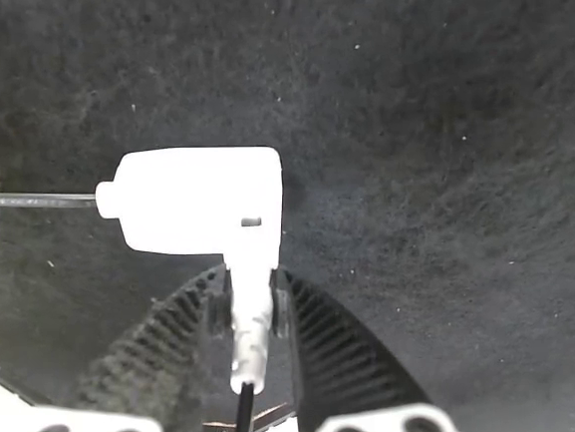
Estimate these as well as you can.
In this picture, how far from the camera is the white plug at pixel (249, 328)?
(1) 100.2 centimeters
(2) 49.6 centimeters
(3) 12.2 centimeters
(4) 24.6 centimeters
Answer: (3)
So how far away from us is the white socket block at pixel (197, 198) in this picture?
(1) 24.1 centimeters
(2) 7.1 centimeters
(3) 13.1 centimeters
Answer: (3)
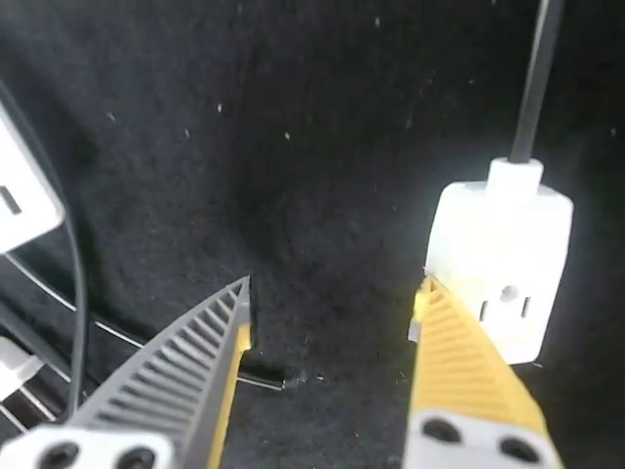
In this picture, how far from the camera is the spot at pixel (122, 335)?
(1) 5.0 centimeters
(2) 23.0 centimeters
(3) 13.8 centimeters
(4) 8.3 centimeters
Answer: (3)
So how far away from us is the white outlet socket at pixel (503, 254) in this picture?
(1) 25.9 centimeters
(2) 39.8 centimeters
(3) 16.9 centimeters
(4) 11.0 centimeters
Answer: (4)
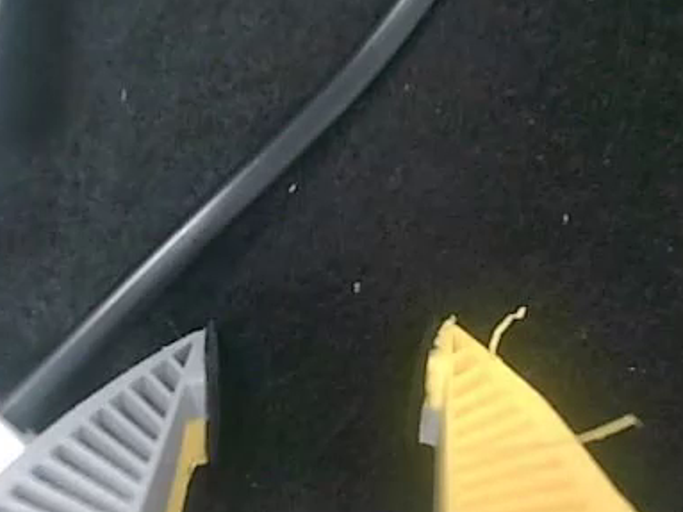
In this picture, how far from the camera is the spot at pixel (425, 396)?
(1) 7.1 centimeters
(2) 11.6 centimeters
Answer: (2)
So how far away from us is the spot at pixel (466, 429) in this picture?
(1) 10.1 centimeters
(2) 19.5 centimeters
Answer: (1)
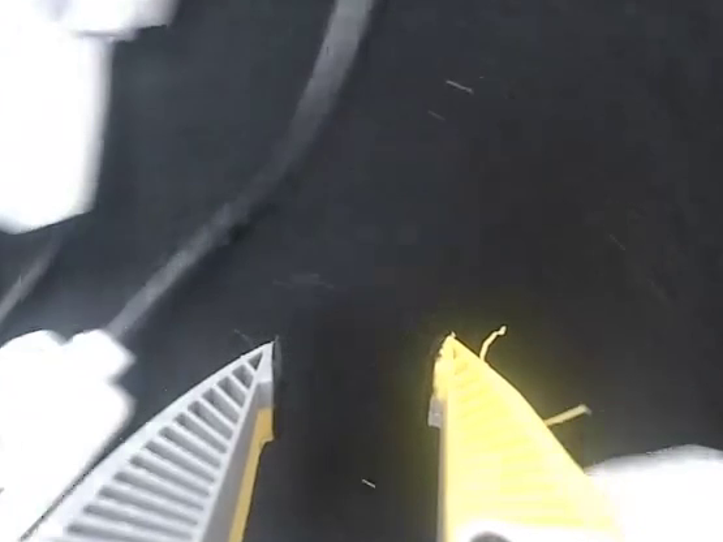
In this picture, how far from the camera is the spot at pixel (588, 304)?
(1) 18.2 centimeters
(2) 9.2 centimeters
Answer: (1)
So how far away from us is the spot at pixel (638, 183) in this picture?
(1) 19.5 centimeters
(2) 30.1 centimeters
Answer: (1)
